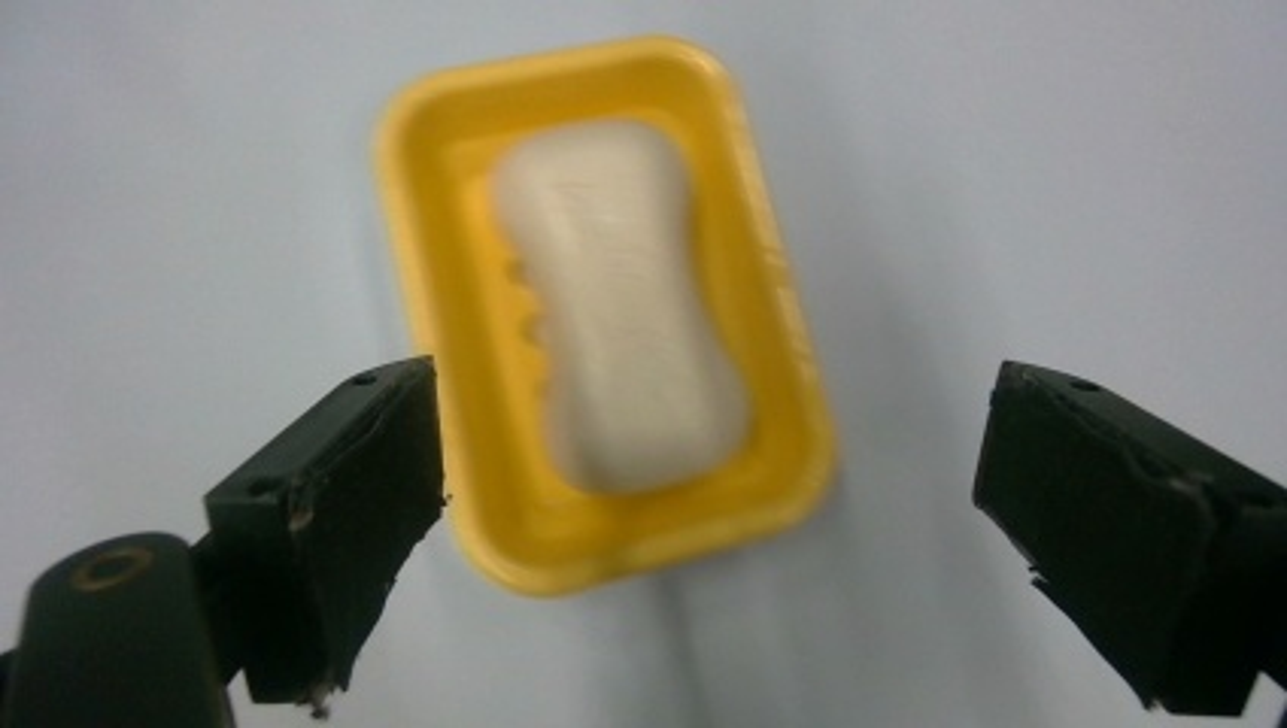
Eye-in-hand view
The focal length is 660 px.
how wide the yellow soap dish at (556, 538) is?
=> Best guess: 8.9 centimetres.
